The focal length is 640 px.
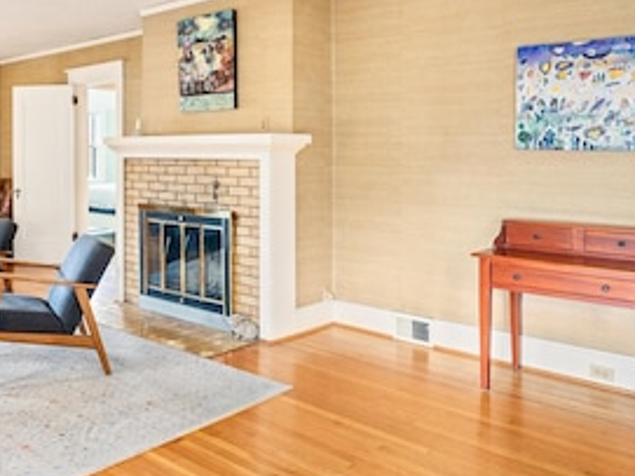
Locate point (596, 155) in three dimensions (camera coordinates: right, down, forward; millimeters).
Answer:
(1571, -495, 3909)

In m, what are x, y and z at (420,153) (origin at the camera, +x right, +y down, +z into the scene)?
(0.68, -0.60, 4.51)

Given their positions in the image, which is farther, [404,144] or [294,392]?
[404,144]

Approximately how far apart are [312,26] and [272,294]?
194 centimetres

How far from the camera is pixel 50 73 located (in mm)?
7362

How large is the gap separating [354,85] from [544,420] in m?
2.54

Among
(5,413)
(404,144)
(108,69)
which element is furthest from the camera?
(108,69)

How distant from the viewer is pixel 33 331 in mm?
3485

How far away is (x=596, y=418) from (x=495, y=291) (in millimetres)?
1010

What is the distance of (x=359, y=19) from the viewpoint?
15.3 ft

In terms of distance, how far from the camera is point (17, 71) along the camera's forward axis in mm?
7777

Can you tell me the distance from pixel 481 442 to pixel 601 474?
485 mm

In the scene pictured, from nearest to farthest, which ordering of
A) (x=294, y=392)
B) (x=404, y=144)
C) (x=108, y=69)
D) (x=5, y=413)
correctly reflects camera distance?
(x=5, y=413) → (x=294, y=392) → (x=404, y=144) → (x=108, y=69)

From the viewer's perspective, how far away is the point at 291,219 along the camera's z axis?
462cm

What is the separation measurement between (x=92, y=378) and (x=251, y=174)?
1743mm

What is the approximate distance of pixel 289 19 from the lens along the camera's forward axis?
4371 mm

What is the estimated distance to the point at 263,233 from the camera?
4.49m

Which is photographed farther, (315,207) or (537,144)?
(315,207)

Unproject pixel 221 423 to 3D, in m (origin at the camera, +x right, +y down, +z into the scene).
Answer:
(-0.50, 0.90, 3.23)

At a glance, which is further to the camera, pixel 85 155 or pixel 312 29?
pixel 85 155

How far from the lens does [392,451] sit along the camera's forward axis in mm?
3045

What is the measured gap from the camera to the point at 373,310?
487 cm

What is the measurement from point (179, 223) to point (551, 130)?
8.93 feet
